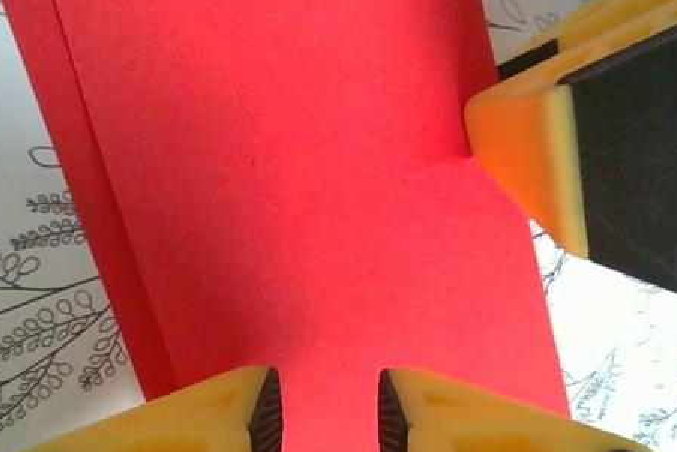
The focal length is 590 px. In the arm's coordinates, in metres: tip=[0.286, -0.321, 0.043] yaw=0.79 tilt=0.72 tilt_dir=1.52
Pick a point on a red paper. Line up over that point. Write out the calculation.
Red paper: pixel (269, 2)
Spot straight below the gripper: (262, 356)
Error right in the image ≈ 0.001 m
Error up in the image ≈ 0.069 m
Image right, in the arm's axes = (cos(yaw), sin(yaw)) = (cos(0.79), sin(0.79)) = (0.704, 0.710)
Image up, in the arm's axes = (-sin(yaw), cos(yaw)) = (-0.710, 0.704)
Move = error right × image right + error up × image up = 0.001 × (0.704, 0.710) + 0.069 × (-0.710, 0.704) = (-0.048, 0.049) m
Goal = tip + move = (0.286, -0.321) + (-0.048, 0.049) = (0.238, -0.272) m
Distance to move = √((-0.048)² + 0.049²) = 0.069 m
Already lined up (within 0.02 m)? 0.069 ≥ 0.02, so no
